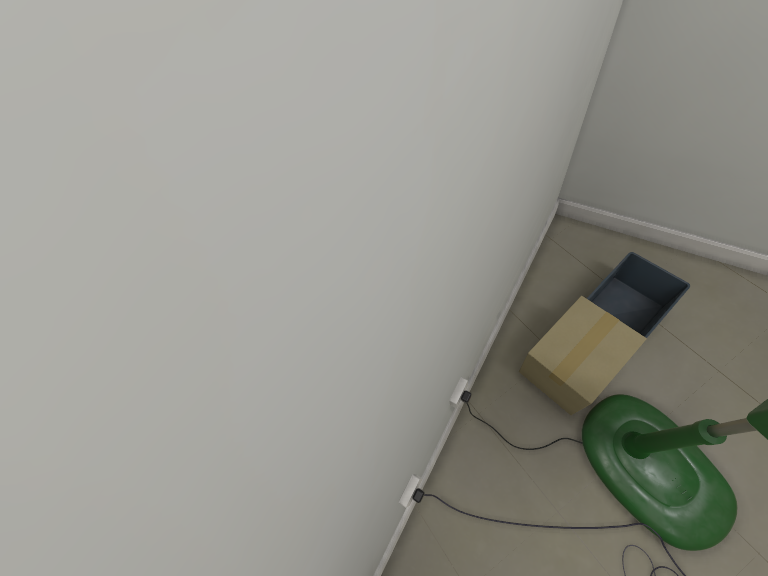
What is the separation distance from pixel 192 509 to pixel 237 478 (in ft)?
0.11

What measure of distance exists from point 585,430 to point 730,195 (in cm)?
98.7

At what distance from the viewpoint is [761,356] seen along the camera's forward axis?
134.1cm

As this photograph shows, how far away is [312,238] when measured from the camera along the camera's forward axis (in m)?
0.22

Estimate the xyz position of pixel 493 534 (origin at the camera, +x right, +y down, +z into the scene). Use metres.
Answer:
(0.380, 0.855, 1.257)

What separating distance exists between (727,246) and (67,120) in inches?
78.76

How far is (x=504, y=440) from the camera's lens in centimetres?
138.1

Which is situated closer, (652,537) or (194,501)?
(194,501)

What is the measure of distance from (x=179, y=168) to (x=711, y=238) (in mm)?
1949

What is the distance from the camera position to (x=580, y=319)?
4.185 feet

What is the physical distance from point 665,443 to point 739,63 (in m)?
1.06

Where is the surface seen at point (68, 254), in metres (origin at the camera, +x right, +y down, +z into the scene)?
(-0.100, -0.011, 0.114)

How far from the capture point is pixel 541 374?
4.282ft

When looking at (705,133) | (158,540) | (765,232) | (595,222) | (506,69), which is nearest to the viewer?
(158,540)

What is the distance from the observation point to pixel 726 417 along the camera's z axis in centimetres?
127.8

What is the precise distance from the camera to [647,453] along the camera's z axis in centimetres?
116.2

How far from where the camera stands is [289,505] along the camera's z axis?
34.9cm

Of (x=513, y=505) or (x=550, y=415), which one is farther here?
(x=550, y=415)

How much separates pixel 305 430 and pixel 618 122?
1.50 meters

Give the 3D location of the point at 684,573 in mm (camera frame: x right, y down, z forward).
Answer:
(929, 882, 1119)

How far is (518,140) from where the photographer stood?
57.9 cm

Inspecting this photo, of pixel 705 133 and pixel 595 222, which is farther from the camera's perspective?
pixel 595 222

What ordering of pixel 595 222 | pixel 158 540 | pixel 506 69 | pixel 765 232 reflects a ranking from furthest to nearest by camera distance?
pixel 595 222 → pixel 765 232 → pixel 506 69 → pixel 158 540
